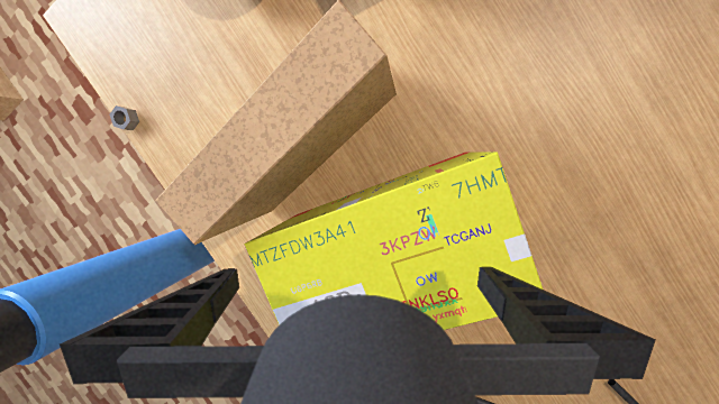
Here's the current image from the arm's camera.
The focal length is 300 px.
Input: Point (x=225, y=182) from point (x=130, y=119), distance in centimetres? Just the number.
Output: 18.5
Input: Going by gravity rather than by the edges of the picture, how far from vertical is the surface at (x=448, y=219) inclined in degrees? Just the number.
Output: 90
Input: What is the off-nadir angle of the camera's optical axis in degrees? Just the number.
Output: 13
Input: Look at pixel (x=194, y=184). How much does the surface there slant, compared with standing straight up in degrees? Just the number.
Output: 90
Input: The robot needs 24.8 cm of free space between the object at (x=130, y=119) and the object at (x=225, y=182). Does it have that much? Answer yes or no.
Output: No.
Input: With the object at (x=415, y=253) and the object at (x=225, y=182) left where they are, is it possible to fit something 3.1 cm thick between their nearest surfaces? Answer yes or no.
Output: No.
